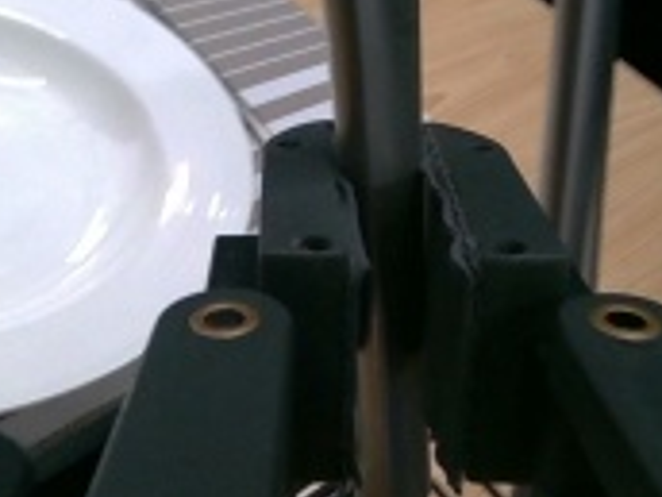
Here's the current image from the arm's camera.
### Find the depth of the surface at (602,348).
The depth is 2.8 in.

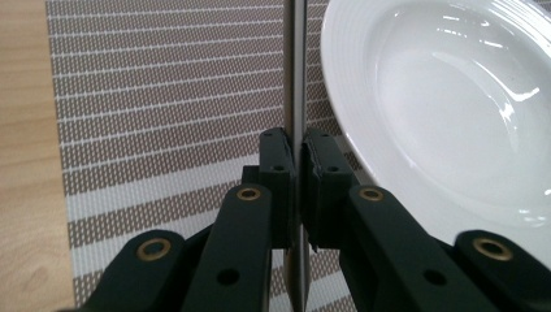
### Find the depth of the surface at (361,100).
The depth is 5.5 in.

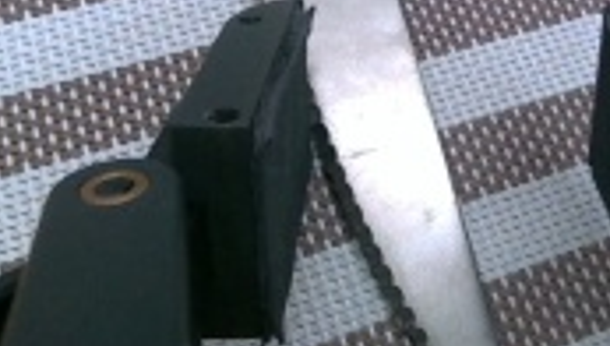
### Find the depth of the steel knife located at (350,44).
The depth is 4.5 in.

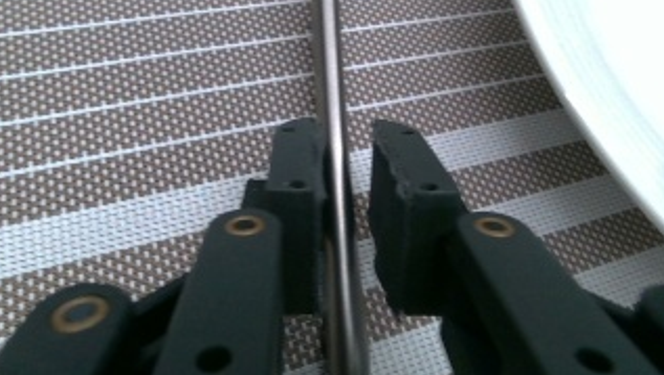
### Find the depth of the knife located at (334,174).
The depth is 3.9 in.

